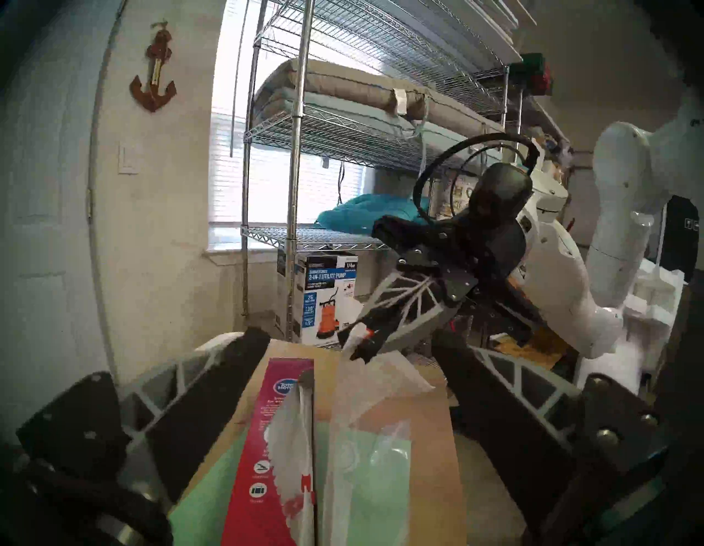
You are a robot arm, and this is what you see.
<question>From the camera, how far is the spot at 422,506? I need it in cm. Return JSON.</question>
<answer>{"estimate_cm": 24.8}</answer>
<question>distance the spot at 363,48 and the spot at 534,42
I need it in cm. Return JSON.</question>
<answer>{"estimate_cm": 267.9}</answer>
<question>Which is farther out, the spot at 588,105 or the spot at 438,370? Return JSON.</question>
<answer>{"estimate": "spot at 588,105"}</answer>
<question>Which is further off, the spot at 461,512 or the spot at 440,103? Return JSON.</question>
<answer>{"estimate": "spot at 440,103"}</answer>
